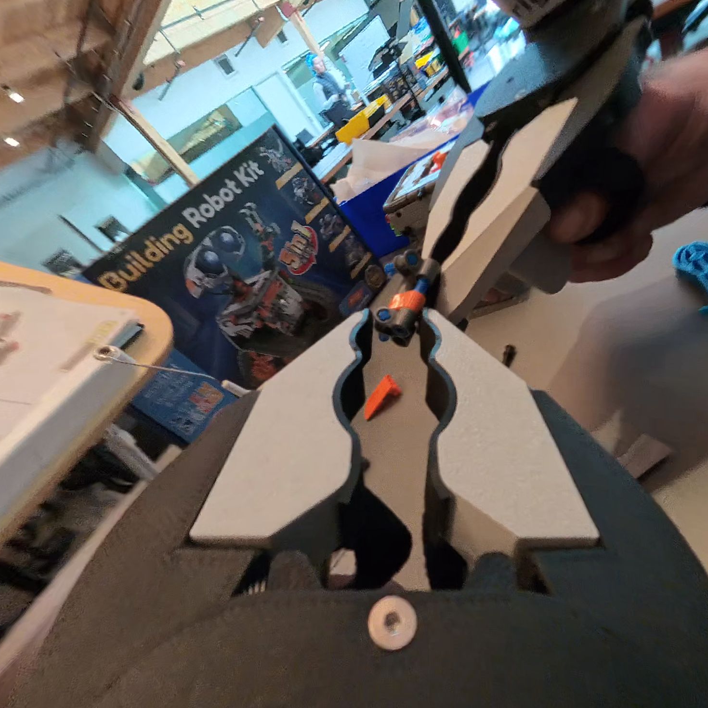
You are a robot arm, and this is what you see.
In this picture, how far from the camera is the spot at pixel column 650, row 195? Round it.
0.17 meters

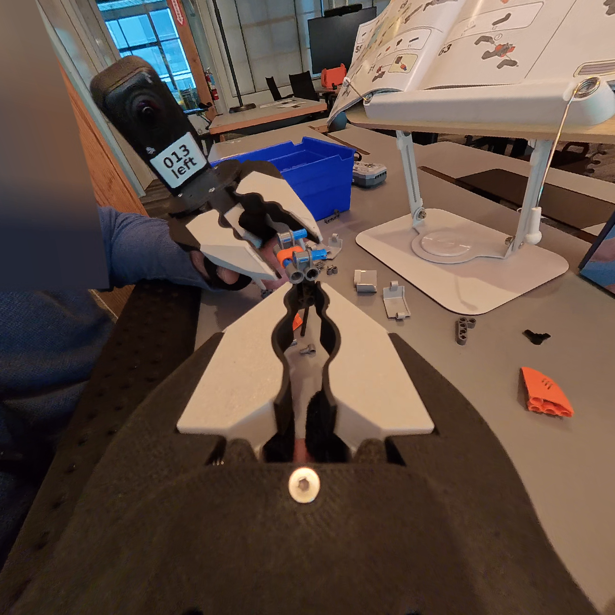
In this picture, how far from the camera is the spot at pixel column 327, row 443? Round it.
0.20 meters

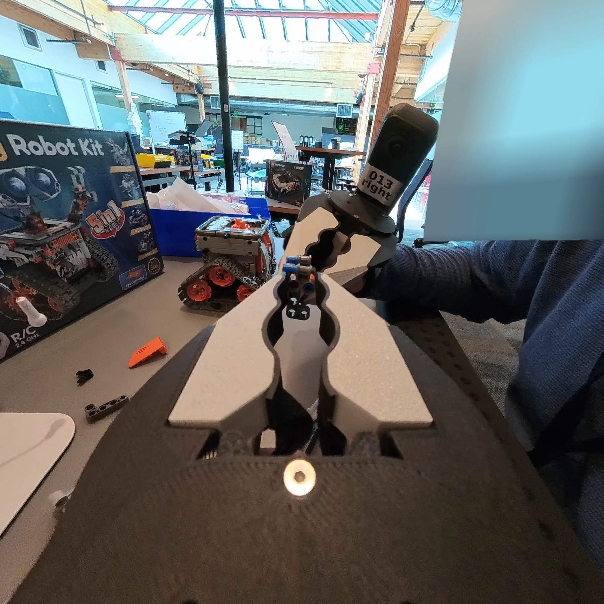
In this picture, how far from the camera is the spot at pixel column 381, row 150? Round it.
0.22 meters

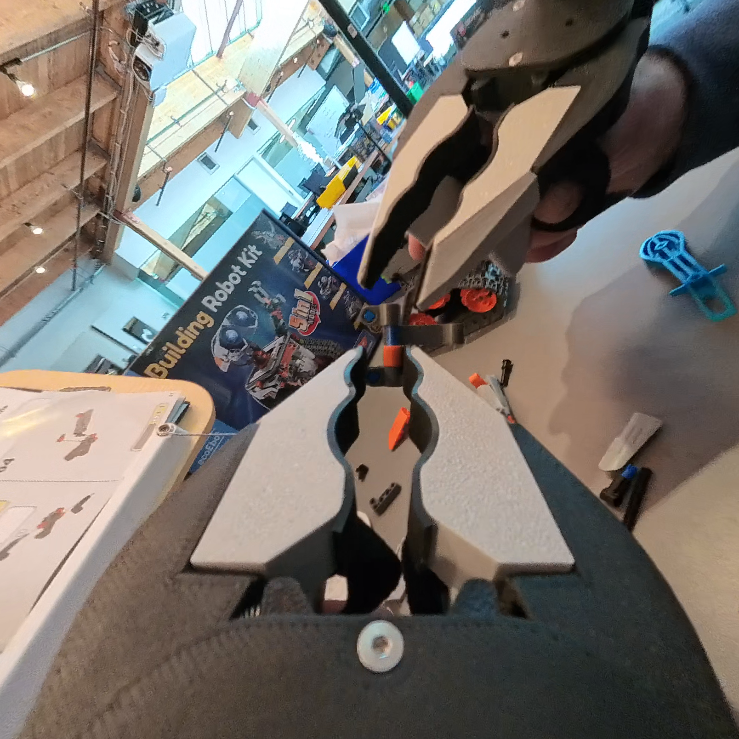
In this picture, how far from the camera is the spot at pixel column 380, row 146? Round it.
3.05 meters

